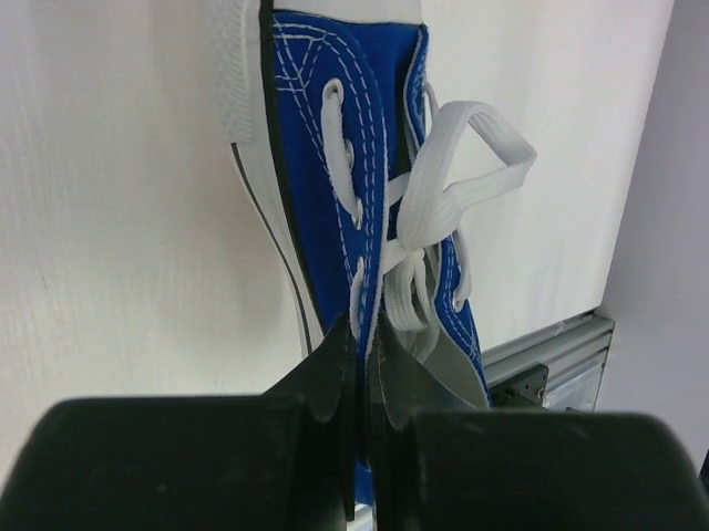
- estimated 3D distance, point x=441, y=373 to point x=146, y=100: 18 cm
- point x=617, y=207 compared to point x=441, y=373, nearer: Point x=441, y=373
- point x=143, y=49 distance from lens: 19 cm
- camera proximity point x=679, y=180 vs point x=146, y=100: Point x=146, y=100
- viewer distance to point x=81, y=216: 19 cm
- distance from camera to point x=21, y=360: 19 cm
